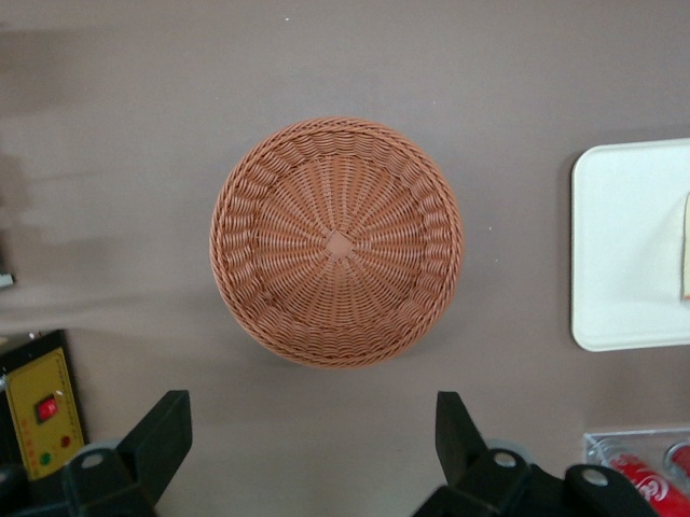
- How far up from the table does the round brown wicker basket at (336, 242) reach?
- about 2.4 in
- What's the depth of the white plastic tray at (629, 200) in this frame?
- about 20.9 in
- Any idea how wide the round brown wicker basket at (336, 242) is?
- about 11.4 in
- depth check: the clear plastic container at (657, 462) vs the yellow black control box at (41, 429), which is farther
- the clear plastic container
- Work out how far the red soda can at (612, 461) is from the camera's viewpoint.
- about 21.6 in
